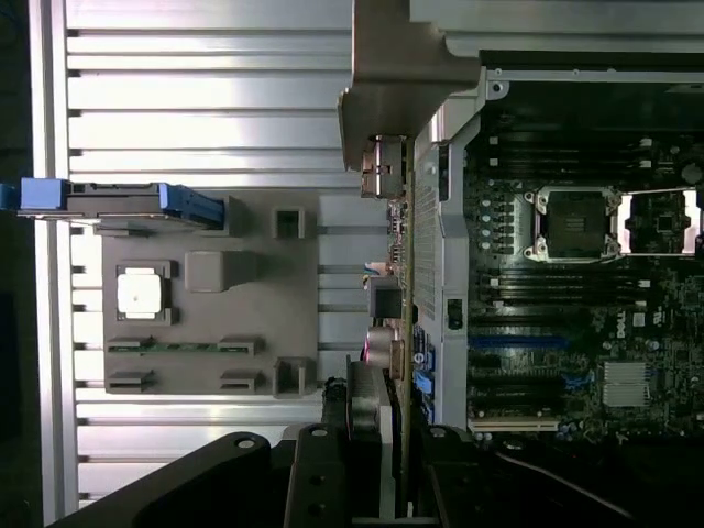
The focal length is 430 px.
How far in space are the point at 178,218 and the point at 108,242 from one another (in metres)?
0.177

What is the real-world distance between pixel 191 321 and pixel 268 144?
0.198 metres

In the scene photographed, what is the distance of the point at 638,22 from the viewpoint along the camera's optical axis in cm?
43.6

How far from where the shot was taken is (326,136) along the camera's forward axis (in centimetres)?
44.3

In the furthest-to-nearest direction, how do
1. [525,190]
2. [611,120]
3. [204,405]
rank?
[204,405]
[525,190]
[611,120]

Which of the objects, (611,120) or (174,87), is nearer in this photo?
(611,120)

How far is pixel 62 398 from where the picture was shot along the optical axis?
1.486ft

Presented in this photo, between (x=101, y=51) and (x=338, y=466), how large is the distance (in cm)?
50.9

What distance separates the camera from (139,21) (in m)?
0.439

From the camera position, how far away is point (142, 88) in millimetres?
441

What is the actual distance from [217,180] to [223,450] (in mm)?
388

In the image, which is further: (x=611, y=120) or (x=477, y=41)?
(x=477, y=41)

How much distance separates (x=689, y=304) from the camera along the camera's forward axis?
0.432m

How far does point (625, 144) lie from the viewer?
420mm

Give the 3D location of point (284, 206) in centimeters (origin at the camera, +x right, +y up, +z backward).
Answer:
(-6.8, 6.4, -43.9)

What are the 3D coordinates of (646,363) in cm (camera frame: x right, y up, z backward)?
(29.8, -9.5, -43.2)

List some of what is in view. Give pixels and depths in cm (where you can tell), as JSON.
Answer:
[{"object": "gpu", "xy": [402, 286]}, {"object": "motherboard", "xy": [572, 298], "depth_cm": 42.8}]

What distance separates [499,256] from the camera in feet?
1.399
